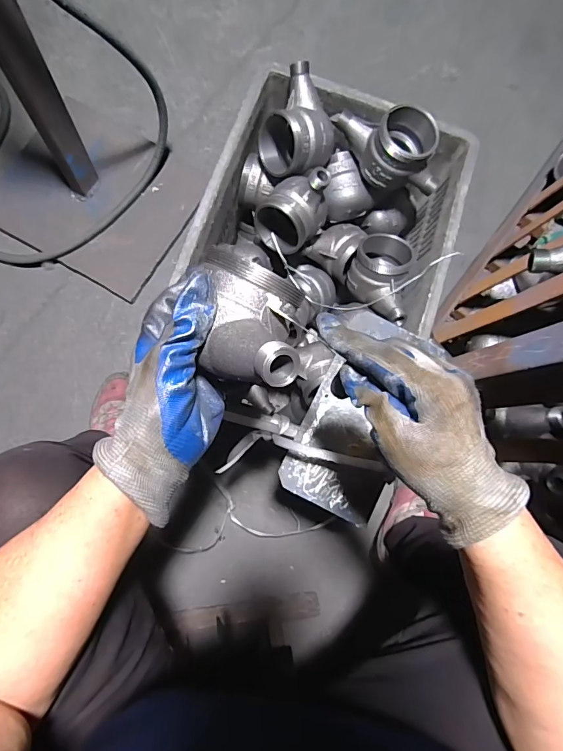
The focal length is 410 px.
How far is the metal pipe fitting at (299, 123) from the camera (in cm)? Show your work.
Opposite edges: (298, 61), (298, 175)
Real size ~ 15.6 cm
Size in pixels = 175 - 61 = 114 px
Distance = focal length * real size / size in pixels = 410 * 15.6 / 114 = 56.1 cm
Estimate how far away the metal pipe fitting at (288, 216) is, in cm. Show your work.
Opposite edges: (262, 241), (329, 174)
Real size ~ 12.9 cm
Size in pixels = sqrt((329 - 262)**2 + (241 - 174)**2) = 95 px
Distance = focal length * real size / size in pixels = 410 * 12.9 / 95 = 55.7 cm
